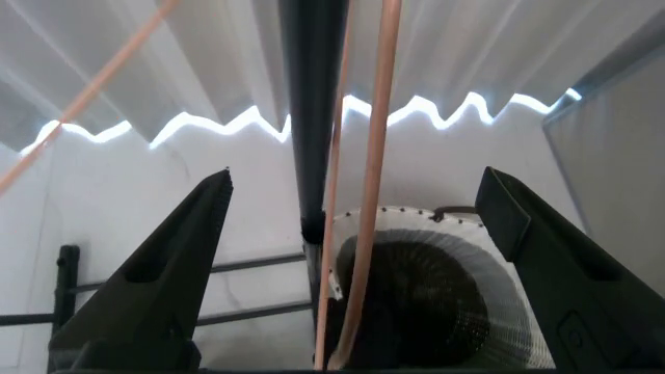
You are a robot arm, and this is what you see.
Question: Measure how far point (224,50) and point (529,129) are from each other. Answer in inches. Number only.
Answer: 43.2

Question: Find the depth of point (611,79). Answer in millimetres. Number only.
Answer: 1030

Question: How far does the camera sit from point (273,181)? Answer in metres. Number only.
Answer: 1.122

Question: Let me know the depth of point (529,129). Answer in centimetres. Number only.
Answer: 124.4

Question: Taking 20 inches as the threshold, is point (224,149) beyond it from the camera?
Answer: Yes

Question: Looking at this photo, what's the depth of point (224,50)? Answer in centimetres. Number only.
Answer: 88.5

